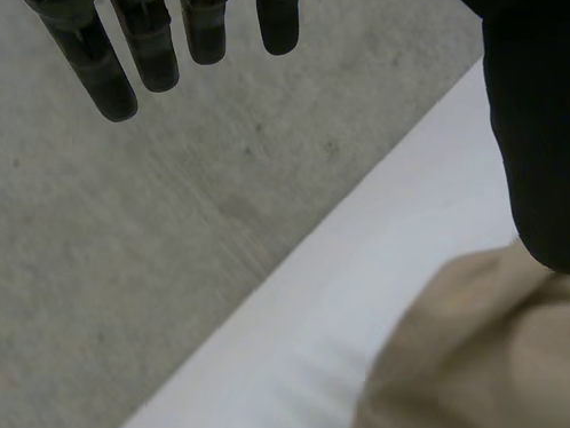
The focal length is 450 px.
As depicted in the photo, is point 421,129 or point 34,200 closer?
point 34,200

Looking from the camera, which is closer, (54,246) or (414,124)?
(54,246)

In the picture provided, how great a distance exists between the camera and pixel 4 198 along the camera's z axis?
52.1cm

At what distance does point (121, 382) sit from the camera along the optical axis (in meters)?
0.562

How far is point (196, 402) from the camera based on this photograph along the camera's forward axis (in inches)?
19.43

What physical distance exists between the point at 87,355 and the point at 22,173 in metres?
0.231

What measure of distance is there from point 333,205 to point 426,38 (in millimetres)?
363

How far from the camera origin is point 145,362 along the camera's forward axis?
575 millimetres

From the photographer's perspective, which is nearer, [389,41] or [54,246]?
[54,246]

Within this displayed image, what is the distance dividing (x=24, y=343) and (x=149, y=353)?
143 mm

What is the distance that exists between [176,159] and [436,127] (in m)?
0.402

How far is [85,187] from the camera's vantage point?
1.830 ft

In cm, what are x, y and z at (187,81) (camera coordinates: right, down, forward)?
(-13.3, -18.0, 61.6)

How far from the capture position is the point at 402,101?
769 millimetres

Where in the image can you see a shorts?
(499, 399)

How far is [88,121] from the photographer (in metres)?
0.563

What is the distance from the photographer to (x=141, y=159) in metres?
0.587

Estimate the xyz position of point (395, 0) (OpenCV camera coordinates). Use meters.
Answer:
(0.191, -0.369, 0.773)
